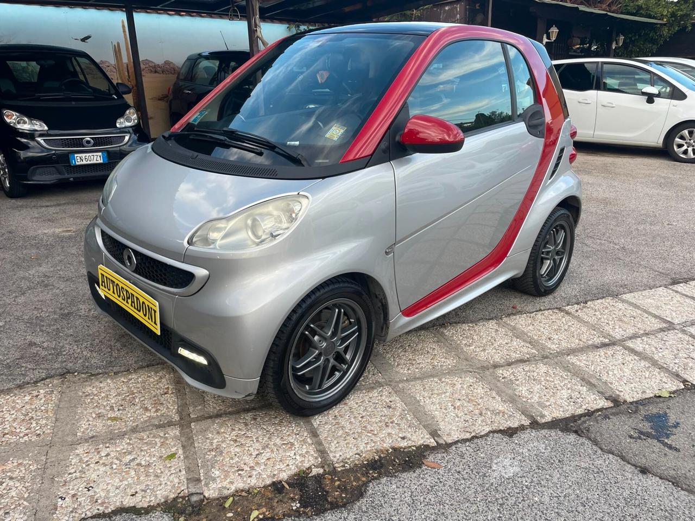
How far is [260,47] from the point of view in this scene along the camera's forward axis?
9.89 metres

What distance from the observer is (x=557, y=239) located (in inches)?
149

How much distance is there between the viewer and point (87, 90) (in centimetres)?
650

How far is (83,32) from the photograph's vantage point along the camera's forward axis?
380 inches

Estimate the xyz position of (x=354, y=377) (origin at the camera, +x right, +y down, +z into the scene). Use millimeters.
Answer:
(35, 564, 2611)

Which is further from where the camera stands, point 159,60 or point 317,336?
point 159,60

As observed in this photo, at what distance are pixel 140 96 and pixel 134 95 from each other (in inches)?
54.5

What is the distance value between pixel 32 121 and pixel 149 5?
5.13 meters

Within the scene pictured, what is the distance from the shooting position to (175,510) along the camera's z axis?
1.98m

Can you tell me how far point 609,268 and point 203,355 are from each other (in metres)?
3.56

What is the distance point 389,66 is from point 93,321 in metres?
2.27

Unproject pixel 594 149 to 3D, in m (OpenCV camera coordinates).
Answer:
(4.69, -2.11, 10.31)

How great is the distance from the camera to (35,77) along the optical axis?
624cm

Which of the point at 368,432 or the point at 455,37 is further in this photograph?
the point at 455,37

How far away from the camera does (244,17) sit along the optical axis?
36.8 ft

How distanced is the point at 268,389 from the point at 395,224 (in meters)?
0.91

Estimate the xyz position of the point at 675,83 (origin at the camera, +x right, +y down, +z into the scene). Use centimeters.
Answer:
(521, -282, 862)

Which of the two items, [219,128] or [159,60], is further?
[159,60]

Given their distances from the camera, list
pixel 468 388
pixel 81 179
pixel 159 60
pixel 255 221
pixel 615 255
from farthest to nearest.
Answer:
pixel 159 60, pixel 81 179, pixel 615 255, pixel 468 388, pixel 255 221

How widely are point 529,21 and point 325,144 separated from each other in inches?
587

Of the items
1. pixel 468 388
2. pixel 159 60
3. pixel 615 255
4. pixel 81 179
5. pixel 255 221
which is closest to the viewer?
pixel 255 221

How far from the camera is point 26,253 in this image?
14.3 ft

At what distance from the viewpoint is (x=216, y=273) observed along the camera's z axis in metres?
2.06
